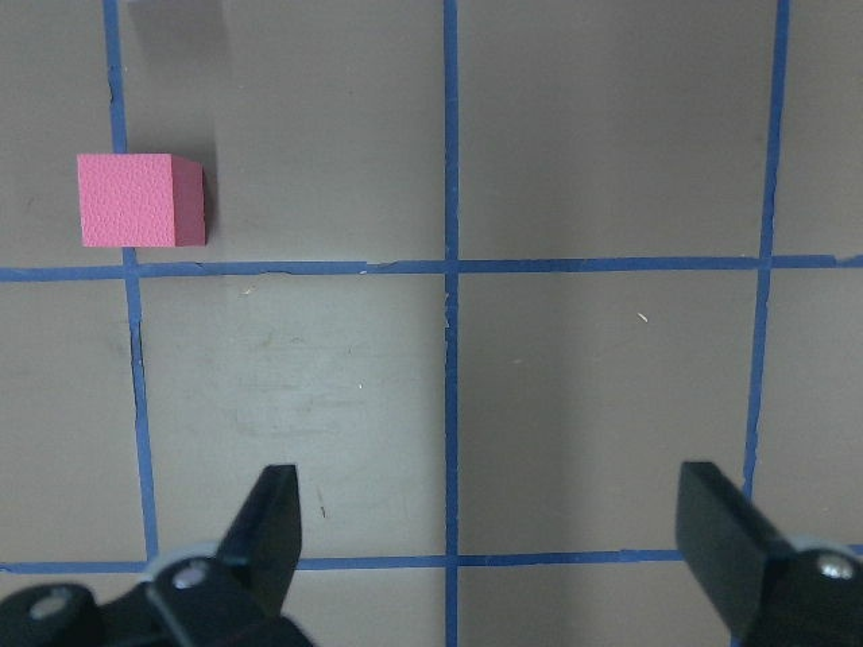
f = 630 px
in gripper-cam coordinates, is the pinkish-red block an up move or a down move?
Up.
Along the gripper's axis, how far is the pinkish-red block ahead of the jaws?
About 10.3 inches.
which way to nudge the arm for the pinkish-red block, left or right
Left.
